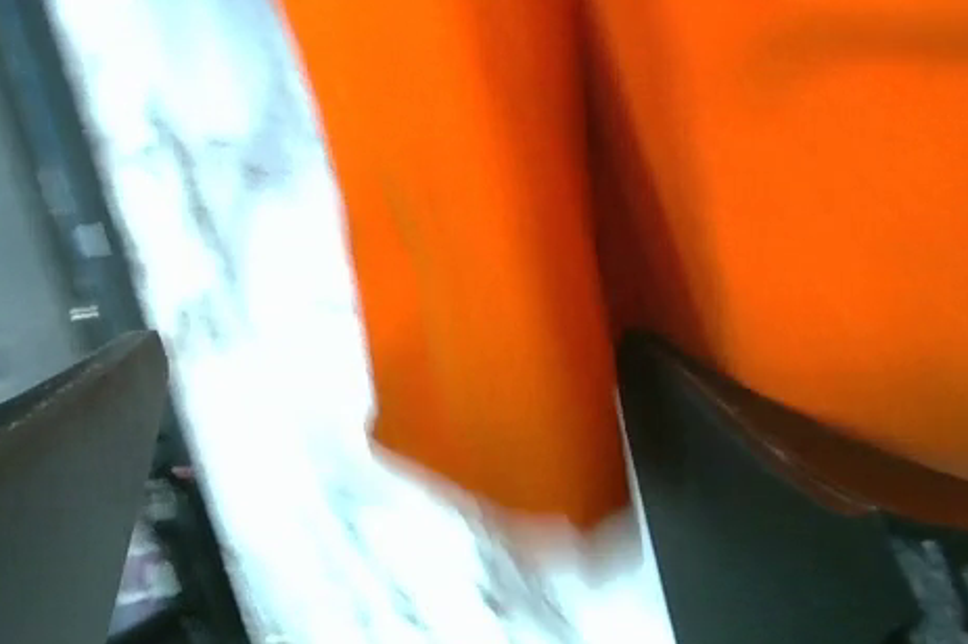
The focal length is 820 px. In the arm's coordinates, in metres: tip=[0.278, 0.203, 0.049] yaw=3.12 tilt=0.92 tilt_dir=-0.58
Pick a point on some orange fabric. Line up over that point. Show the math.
Orange fabric: pixel (693, 34)
Going straight down, the gripper lands at: (533, 281)
Gap right in the picture ≈ 0.037 m
Gap up in the picture ≈ 0.059 m
Picture right, in the arm's axes = (cos(yaw), sin(yaw)) = (cos(3.12), sin(3.12)) = (-1.000, 0.022)
Picture up, in the arm's axes = (-sin(yaw), cos(yaw)) = (-0.022, -1.000)
Move = gap right * picture right + gap up * picture up = 0.037 * (-1.000, 0.022) + 0.059 * (-0.022, -1.000) = (-0.038, -0.058) m
Target = tip + move = (0.278, 0.203) + (-0.038, -0.058) = (0.240, 0.145) m
Distance to move = sqrt((-0.038)^2 + (-0.058)^2) = 0.069 m
Already lined up (within 0.02 m)? 0.069 >= 0.02, so no
